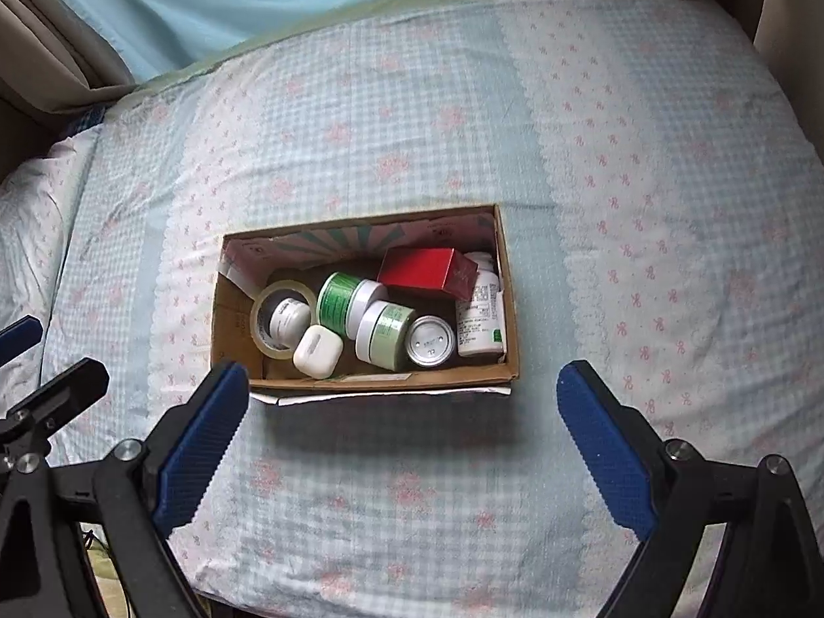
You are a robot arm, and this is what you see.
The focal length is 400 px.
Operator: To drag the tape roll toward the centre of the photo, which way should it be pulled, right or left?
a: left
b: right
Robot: b
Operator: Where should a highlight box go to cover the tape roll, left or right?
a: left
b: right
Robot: a
